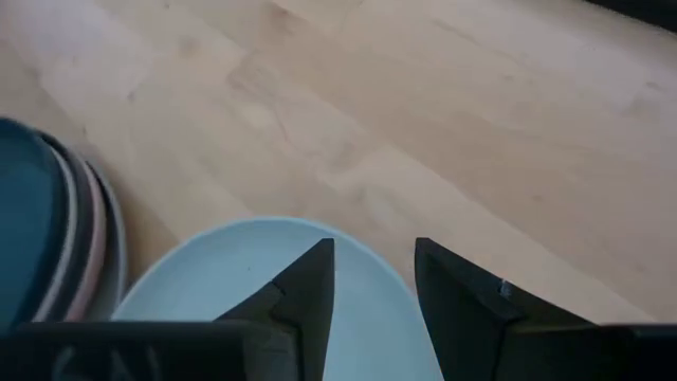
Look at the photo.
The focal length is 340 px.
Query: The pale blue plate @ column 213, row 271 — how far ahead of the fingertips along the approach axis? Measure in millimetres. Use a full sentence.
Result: The gripper's remaining advance to be level with the pale blue plate @ column 213, row 271 is 79 millimetres.
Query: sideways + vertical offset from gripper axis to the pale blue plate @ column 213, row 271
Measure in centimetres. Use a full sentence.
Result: The sideways and vertical offset from the gripper's axis to the pale blue plate @ column 213, row 271 is 8.6 centimetres to the left and 6.1 centimetres down.
